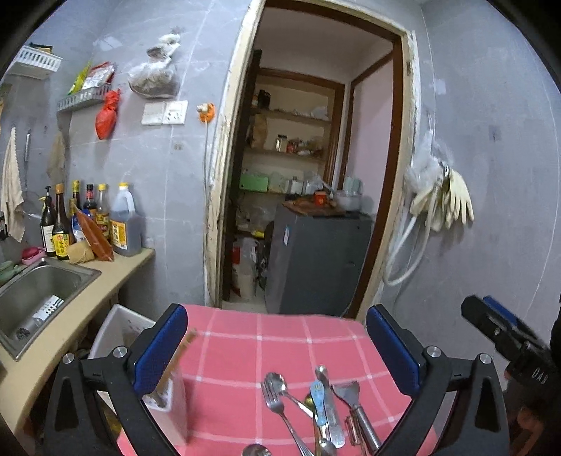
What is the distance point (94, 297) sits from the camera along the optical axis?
0.392 metres

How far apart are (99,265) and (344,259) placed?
122.5cm

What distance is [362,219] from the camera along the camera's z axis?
120.2cm

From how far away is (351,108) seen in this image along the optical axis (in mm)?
1566

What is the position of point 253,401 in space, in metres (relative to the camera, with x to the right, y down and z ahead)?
(-0.037, 0.250, 0.277)

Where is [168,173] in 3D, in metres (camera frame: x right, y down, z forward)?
(-0.376, -0.245, 0.652)

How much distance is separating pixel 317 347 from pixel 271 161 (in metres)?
1.857

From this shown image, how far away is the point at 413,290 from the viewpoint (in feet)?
2.564

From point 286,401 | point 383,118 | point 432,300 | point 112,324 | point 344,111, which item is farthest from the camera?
point 344,111

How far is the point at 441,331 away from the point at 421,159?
660 millimetres

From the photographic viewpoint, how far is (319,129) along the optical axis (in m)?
1.906

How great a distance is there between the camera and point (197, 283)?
2.609 feet

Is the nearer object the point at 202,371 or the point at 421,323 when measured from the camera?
the point at 202,371

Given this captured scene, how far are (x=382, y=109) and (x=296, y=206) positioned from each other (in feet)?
2.951

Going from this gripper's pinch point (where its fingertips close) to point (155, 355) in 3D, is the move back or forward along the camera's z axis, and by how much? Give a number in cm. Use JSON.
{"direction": "back", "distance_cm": 6.2}

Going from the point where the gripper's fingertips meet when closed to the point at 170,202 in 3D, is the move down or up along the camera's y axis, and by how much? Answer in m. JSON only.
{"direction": "up", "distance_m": 0.183}

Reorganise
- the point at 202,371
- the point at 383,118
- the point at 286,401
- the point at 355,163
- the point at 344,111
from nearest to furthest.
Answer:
the point at 286,401 → the point at 202,371 → the point at 383,118 → the point at 355,163 → the point at 344,111

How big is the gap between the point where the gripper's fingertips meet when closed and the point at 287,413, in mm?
264

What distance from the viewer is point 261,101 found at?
1.666 metres

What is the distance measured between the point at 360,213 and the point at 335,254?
1.140 feet

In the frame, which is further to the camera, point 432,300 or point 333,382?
point 432,300

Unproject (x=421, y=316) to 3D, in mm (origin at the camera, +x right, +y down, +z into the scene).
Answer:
(589, 292, 701)

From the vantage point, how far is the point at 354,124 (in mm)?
1545

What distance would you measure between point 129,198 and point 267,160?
1.553m

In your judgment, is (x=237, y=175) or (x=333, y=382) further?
(x=237, y=175)

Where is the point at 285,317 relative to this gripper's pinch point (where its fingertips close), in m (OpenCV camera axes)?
(0.020, 0.139, 0.366)

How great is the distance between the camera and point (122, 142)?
585 millimetres
